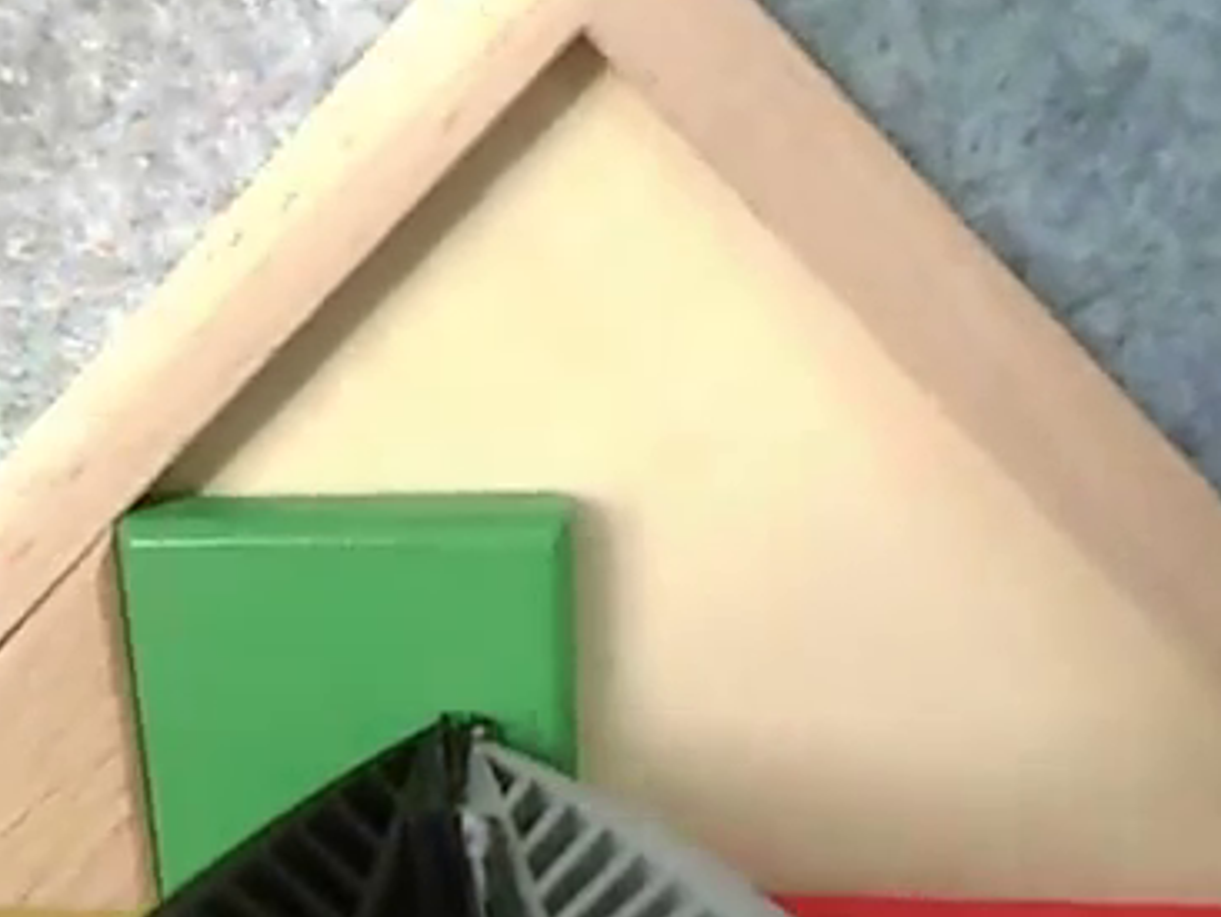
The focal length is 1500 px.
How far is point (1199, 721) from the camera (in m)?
0.12
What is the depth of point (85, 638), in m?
0.12
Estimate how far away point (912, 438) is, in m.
0.12
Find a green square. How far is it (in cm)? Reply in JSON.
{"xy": [305, 631], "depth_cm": 11.9}
